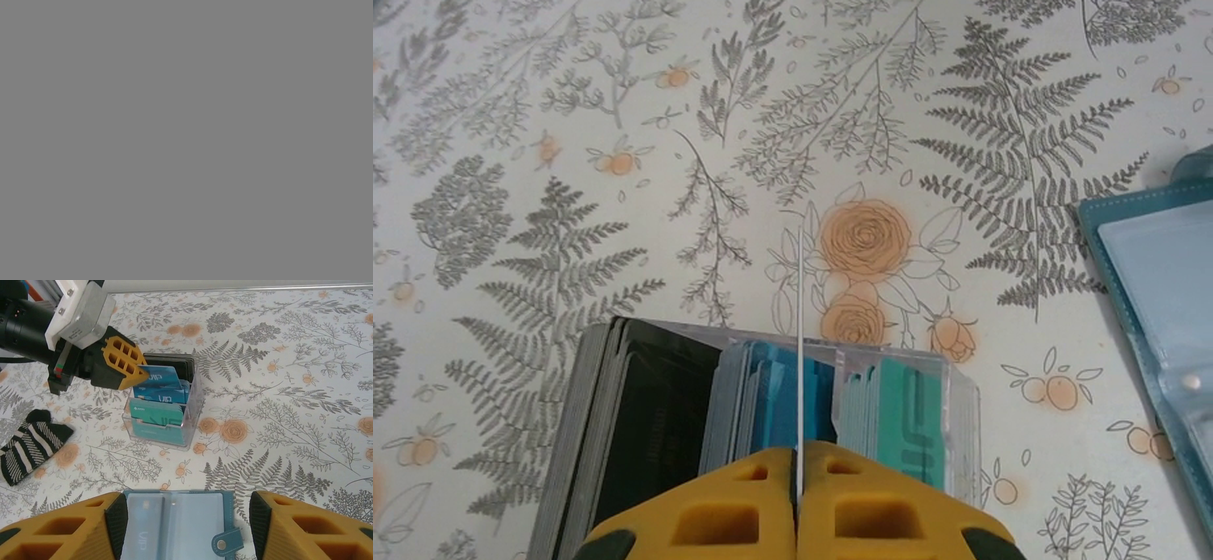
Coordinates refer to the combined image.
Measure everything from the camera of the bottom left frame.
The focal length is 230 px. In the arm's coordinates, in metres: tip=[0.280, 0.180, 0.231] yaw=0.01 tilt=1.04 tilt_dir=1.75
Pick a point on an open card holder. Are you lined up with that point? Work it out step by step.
Open card holder: pixel (175, 532)
Where the gripper would land if it went straight down: (236, 539)
Error right in the picture ≈ -0.077 m
Error up in the picture ≈ 0.011 m
Picture right, in the arm's axes = (cos(yaw), sin(yaw)) = (cos(0.01), sin(0.01)) = (1.000, 0.010)
Picture up, in the arm's axes = (-sin(yaw), cos(yaw)) = (-0.010, 1.000)
Move = error right * picture right + error up * picture up = -0.077 * (1.000, 0.010) + 0.011 * (-0.010, 1.000) = (-0.077, 0.010) m
Goal = tip + move = (0.280, 0.180) + (-0.077, 0.010) = (0.203, 0.190) m
Length of the move = sqrt((-0.077)^2 + 0.010^2) = 0.078 m
Lined up (within 0.02 m)? 0.078 >= 0.02, so no
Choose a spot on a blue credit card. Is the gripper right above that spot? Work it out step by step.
Blue credit card: pixel (163, 378)
Where the gripper would land if it went straight down: (236, 539)
Error right in the picture ≈ -0.067 m
Error up in the picture ≈ 0.188 m
Picture right, in the arm's axes = (cos(yaw), sin(yaw)) = (cos(0.01), sin(0.01)) = (1.000, 0.010)
Picture up, in the arm's axes = (-sin(yaw), cos(yaw)) = (-0.010, 1.000)
Move = error right * picture right + error up * picture up = -0.067 * (1.000, 0.010) + 0.188 * (-0.010, 1.000) = (-0.069, 0.187) m
Goal = tip + move = (0.280, 0.180) + (-0.069, 0.187) = (0.211, 0.367) m
Length of the move = sqrt((-0.069)^2 + 0.187^2) = 0.199 m
Lined up (within 0.02 m)? 0.199 >= 0.02, so no
